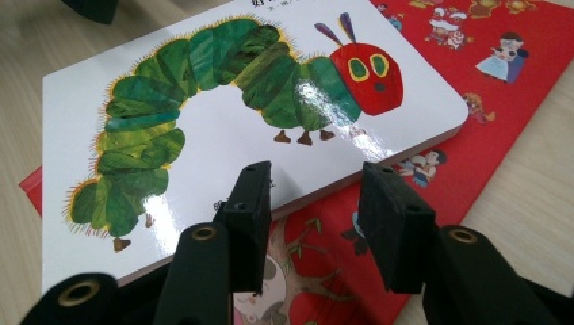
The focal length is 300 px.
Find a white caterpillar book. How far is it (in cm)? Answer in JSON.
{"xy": [224, 127], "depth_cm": 11.7}
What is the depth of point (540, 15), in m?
0.14
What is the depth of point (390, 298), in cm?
10.2
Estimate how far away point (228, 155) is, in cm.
10.8
